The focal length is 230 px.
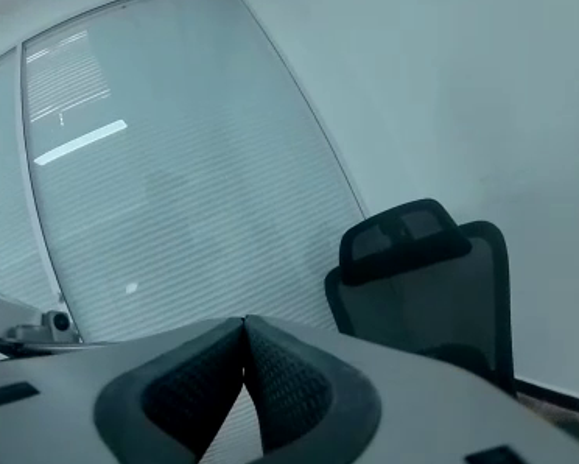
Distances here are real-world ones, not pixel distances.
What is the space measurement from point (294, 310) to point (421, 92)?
784 millimetres

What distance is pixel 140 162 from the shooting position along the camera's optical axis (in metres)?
0.667

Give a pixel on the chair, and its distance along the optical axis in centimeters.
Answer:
(430, 279), 62.5 centimeters

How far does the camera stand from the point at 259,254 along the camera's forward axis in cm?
78.6

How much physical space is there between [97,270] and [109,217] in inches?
7.13

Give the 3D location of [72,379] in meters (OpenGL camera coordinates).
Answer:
(-0.056, -0.043, -0.043)

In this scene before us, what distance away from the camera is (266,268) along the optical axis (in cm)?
79.1

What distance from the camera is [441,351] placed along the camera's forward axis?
558 millimetres

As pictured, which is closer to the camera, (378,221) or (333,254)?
(378,221)

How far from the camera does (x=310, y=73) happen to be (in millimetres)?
841

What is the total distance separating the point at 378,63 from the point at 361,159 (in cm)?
33.8

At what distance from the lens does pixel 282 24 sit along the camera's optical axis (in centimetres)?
81.6

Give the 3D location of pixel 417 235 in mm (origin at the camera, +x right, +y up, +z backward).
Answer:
(356, -17, -630)

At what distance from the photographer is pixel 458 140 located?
0.542 meters

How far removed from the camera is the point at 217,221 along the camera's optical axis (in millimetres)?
745

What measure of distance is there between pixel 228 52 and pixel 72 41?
741 mm
